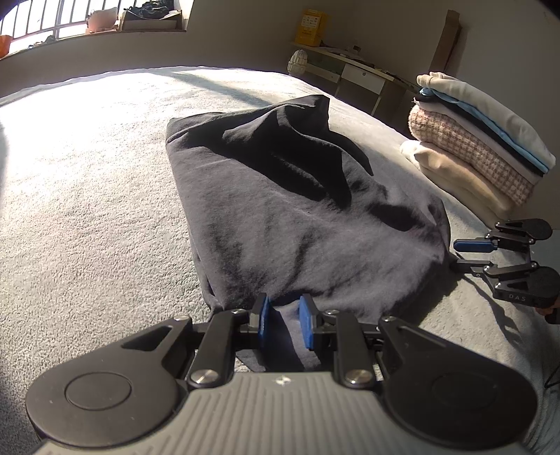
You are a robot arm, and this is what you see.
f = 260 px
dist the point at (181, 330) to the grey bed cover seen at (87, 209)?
Approximately 16.2 cm.

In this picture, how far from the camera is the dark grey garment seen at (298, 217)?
Approximately 19.1 cm.

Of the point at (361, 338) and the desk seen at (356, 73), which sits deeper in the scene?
The desk seen at (356, 73).

